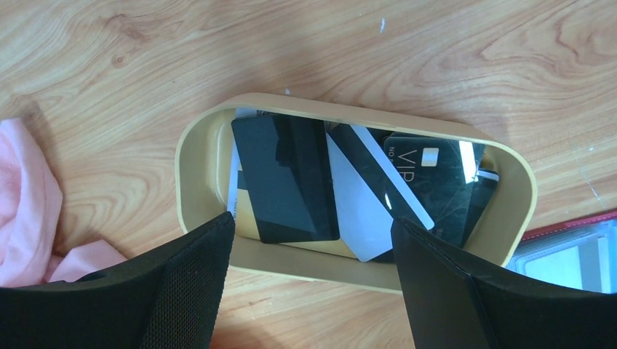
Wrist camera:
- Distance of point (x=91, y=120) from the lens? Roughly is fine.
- about 202 mm
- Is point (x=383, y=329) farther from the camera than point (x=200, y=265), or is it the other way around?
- point (x=383, y=329)
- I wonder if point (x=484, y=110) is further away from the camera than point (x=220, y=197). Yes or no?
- no
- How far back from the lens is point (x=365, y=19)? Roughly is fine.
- about 170 mm
